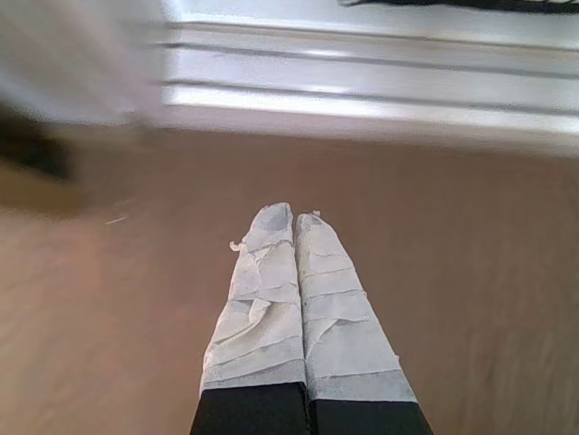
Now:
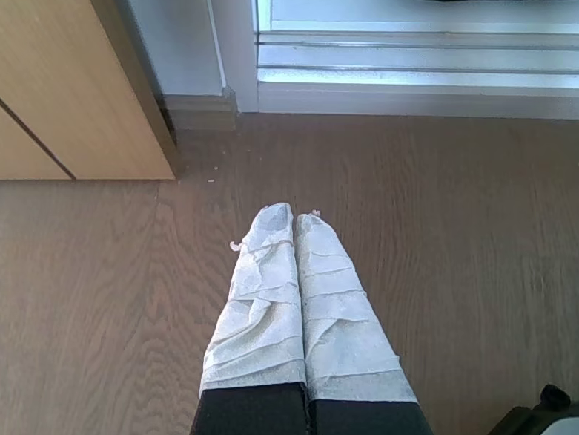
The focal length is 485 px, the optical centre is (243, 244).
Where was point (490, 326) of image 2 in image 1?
[423, 404]
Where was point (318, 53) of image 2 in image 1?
[253, 64]
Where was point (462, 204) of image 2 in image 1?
[415, 261]
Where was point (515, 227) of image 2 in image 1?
[471, 292]
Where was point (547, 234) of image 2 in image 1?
[505, 301]
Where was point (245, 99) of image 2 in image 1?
[160, 117]
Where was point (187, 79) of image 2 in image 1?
[73, 110]
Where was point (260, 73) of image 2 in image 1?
[176, 90]
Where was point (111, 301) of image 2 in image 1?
[6, 362]
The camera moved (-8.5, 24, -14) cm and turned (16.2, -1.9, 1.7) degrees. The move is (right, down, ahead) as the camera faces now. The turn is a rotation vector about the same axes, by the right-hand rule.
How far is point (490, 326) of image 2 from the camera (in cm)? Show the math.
In image 1: (423, 404)
Lens distortion: small
Corrected for the turn = (423, 404) rotated by (-16.2, 1.9, -1.7) degrees = (478, 574)
Shift in y = 574 − 326 = 248 px
Pixels from centre = 574 − 244 = 330 px
Depth = (focal length × move down − pixels from centre × move ahead) / shift = (485 × 24 − 330 × (-14)) / 248 = (11640 − (-4620)) / 248 = 16260 / 248 = 65.6 cm
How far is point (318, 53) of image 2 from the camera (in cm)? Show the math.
In image 1: (253, 64)
Lens distortion: small
Corrected for the turn = (253, 64) rotated by (-16.2, 1.9, -1.7) degrees = (265, 208)
Shift in y = 208 − 53 = 155 px
Pixels from centre = 208 − 244 = -36 px
Depth = (focal length × move down − pixels from centre × move ahead) / shift = (485 × 24 − (-36) × (-14)) / 155 = (11640 − 504) / 155 = 11136 / 155 = 71.8 cm
